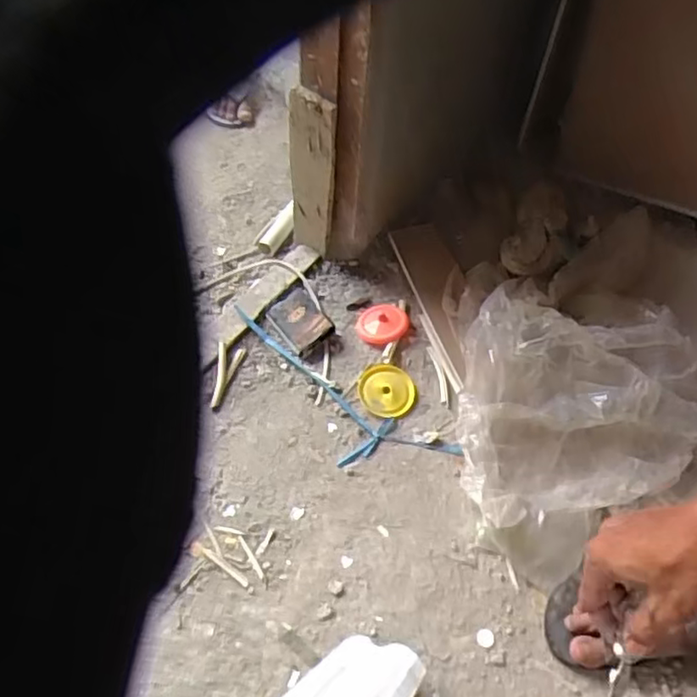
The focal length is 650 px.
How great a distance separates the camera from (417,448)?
0.910 m

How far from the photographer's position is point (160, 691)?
73.1cm

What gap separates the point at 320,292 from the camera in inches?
41.53

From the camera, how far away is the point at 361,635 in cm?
76.1

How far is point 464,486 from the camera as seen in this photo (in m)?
0.832

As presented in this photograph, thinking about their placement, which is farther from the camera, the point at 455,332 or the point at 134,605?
the point at 455,332

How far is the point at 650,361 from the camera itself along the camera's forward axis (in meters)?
0.892

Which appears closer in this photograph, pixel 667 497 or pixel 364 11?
pixel 364 11

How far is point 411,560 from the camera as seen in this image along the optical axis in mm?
824

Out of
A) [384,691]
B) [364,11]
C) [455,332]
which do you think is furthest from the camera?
[455,332]

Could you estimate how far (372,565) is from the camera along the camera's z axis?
0.815 metres

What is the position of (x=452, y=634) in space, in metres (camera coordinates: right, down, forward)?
(0.123, 0.339, 0.774)

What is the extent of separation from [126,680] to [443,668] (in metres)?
0.357

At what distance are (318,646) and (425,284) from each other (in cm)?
56.3

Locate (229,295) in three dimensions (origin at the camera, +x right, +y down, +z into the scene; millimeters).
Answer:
(-196, -87, 1078)

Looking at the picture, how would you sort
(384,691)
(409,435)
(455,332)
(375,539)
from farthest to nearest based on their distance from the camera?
(455,332) > (409,435) > (375,539) > (384,691)

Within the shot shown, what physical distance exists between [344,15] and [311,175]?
10.42 inches

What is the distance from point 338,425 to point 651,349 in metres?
0.441

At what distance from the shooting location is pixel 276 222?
3.653 ft

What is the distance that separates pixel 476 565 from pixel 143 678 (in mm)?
412

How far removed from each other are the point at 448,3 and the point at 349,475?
64.2cm

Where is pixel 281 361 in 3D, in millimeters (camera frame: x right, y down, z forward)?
(-99, 20, 974)

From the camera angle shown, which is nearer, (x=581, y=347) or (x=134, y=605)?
(x=134, y=605)
